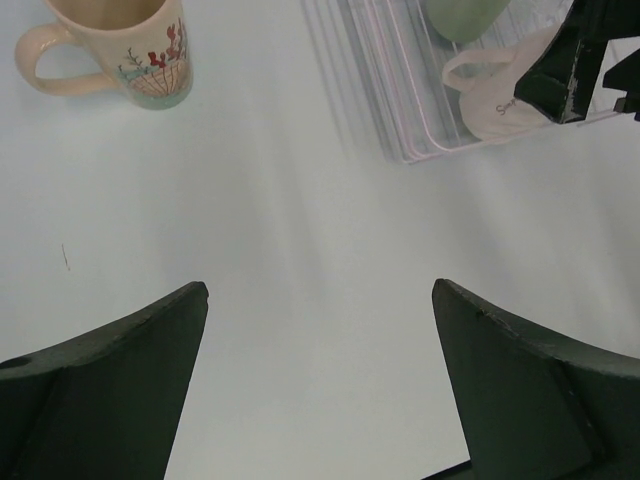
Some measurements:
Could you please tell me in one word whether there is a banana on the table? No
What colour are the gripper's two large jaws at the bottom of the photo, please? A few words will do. Dark grey or black
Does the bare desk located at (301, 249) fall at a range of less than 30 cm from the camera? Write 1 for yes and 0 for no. 0
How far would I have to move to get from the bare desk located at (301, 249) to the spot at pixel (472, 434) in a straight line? Looks like 30.4 cm.
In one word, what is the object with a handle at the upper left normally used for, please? Drinking
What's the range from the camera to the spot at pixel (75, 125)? Roughly 38.0 cm from the viewpoint.
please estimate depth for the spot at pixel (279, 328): It's 39.3 cm away.
